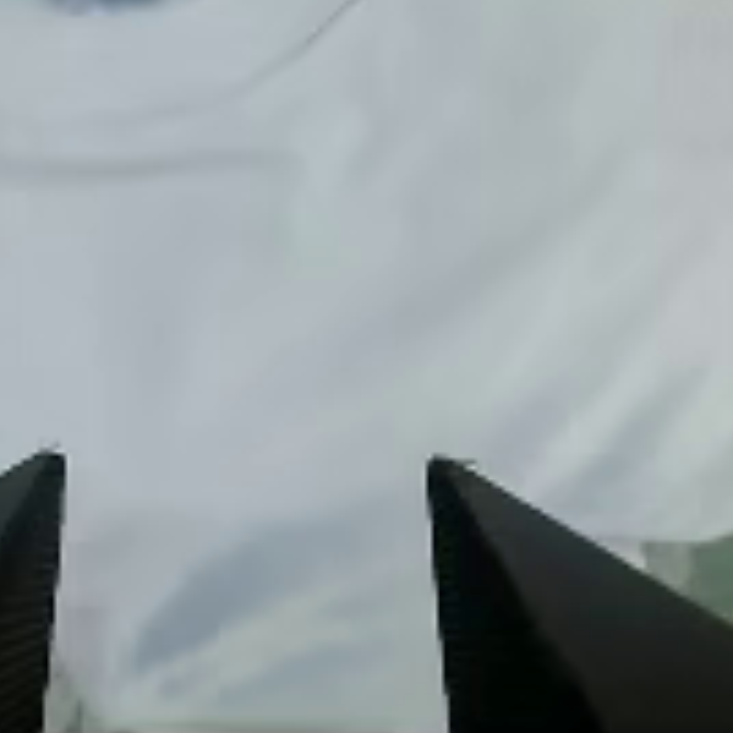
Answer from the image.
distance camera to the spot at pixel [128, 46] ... 252 mm
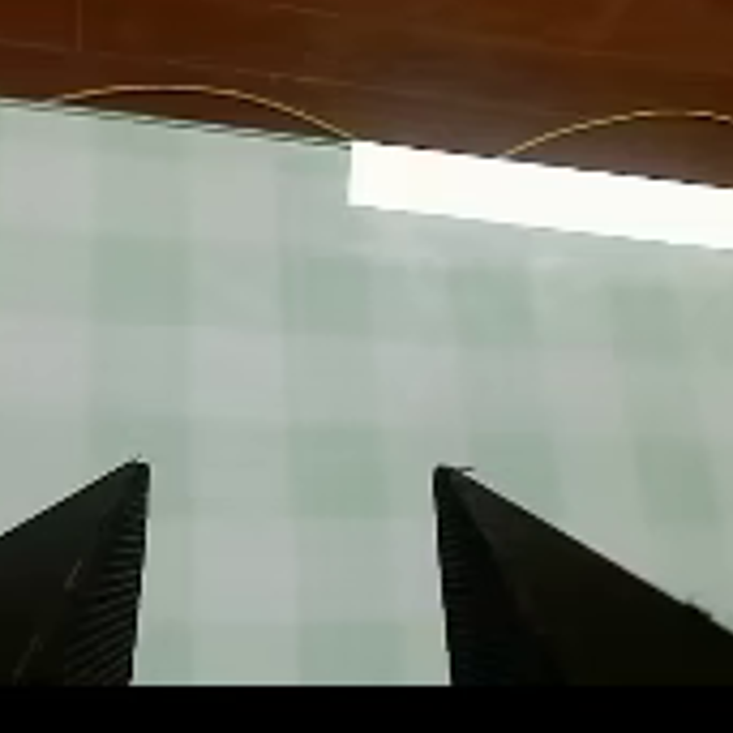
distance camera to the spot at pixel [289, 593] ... 377 mm
